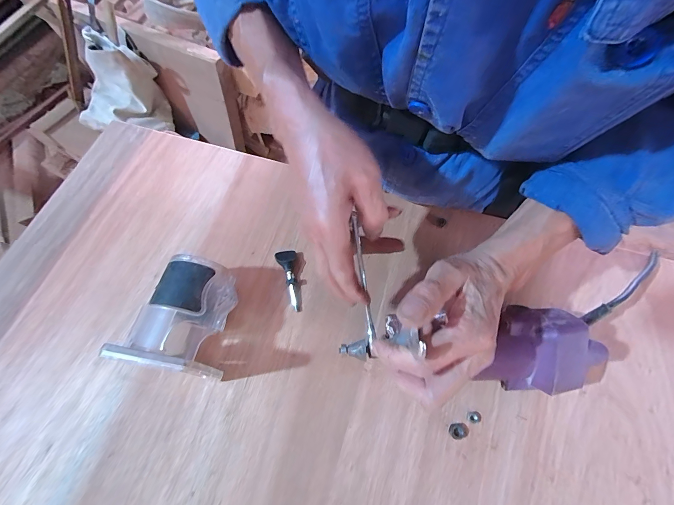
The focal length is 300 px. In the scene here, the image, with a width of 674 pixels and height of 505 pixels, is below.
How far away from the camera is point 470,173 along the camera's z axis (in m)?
0.315

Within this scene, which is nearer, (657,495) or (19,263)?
(657,495)

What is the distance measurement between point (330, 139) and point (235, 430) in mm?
289

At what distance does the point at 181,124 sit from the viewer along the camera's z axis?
127.2 centimetres

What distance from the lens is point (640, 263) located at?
0.356 metres

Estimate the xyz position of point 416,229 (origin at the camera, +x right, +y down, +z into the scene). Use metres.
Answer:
(0.100, -0.029, 0.386)

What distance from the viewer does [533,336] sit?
26.5 centimetres

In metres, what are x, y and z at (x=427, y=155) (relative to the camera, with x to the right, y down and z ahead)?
(0.093, -0.100, 0.314)

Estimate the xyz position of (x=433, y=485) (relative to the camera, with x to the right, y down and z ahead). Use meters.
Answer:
(0.090, 0.217, 0.284)

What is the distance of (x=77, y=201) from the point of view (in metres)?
0.415

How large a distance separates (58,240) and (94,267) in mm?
72

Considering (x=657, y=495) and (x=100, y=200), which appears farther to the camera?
(x=100, y=200)

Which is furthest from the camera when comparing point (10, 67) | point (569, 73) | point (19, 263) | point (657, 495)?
point (10, 67)

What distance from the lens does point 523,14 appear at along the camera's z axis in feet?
0.520

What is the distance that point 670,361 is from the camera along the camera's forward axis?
1.047 feet

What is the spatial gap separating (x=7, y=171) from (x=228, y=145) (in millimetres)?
1345

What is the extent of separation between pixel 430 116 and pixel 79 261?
1.420 feet

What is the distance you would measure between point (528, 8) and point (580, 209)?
0.151 metres

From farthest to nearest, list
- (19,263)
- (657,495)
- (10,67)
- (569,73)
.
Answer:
(10,67)
(19,263)
(657,495)
(569,73)

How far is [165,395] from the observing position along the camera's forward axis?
1.041 feet

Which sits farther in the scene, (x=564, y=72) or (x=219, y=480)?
(x=219, y=480)

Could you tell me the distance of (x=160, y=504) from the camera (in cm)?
28.1

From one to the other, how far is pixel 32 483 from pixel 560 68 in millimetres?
533
